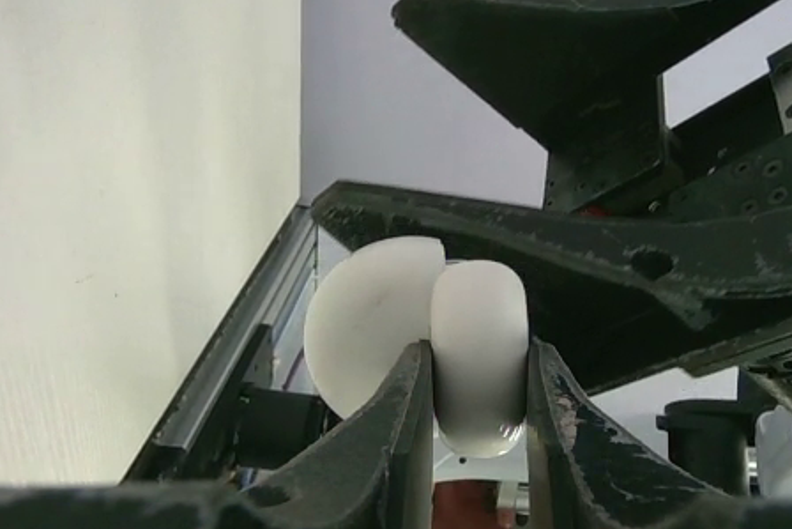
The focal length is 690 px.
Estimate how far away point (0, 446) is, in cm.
26.1
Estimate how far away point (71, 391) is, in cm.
30.9
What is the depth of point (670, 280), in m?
0.148
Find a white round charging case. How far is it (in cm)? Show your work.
Location: (446, 306)
Endpoints: (479, 260), (479, 457)
Apparent size = 457 − 260 = 197 px
Real size ≈ 4.1 cm
Depth = focal length × real size ÷ apparent size = 690 × 4.1 ÷ 197 = 14.4 cm
